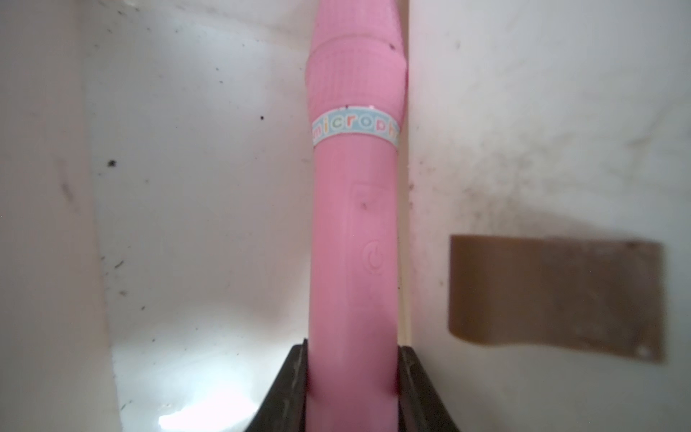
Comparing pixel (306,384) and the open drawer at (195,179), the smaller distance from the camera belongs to pixel (306,384).
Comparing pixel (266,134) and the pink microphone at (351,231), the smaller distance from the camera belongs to the pink microphone at (351,231).
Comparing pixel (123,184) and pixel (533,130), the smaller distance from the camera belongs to pixel (533,130).
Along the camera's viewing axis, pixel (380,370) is 77 millimeters out.
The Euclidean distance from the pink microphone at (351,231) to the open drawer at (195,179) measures 95 millimeters.
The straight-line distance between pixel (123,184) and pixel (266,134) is 71 millimeters.
